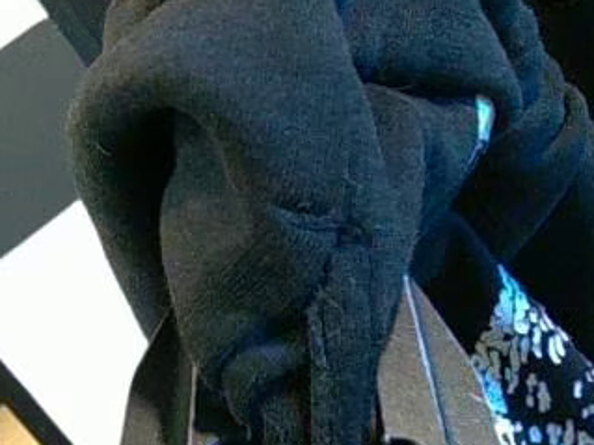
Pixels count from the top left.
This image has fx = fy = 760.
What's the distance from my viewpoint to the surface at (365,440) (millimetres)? 70
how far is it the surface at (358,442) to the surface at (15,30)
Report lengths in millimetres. 1018
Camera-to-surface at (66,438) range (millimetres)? 1050
